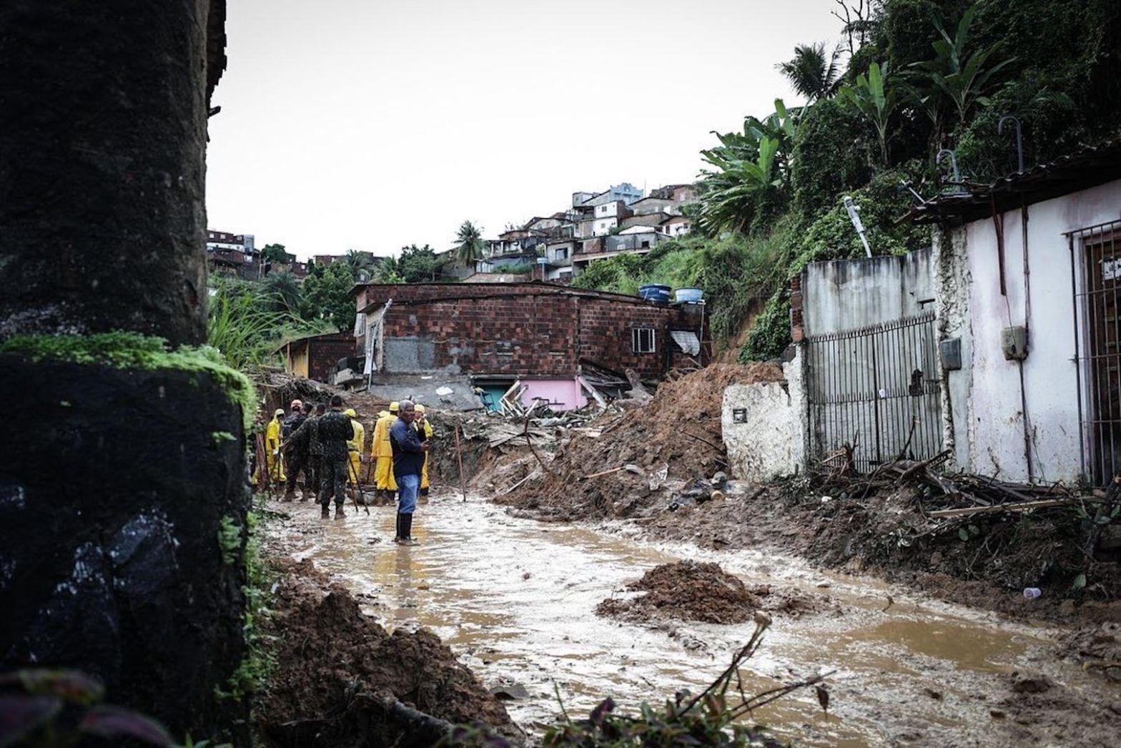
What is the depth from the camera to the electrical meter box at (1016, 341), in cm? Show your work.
Edges: (1014, 325), (1014, 361)
True size across the line of sight ≈ 34.7 cm
Size in the image = 361 - 325 = 36 px
Focal length ≈ 900 px
Depth = focal length × true size / size in the image = 900 × 34.7 / 36 = 867.5 cm
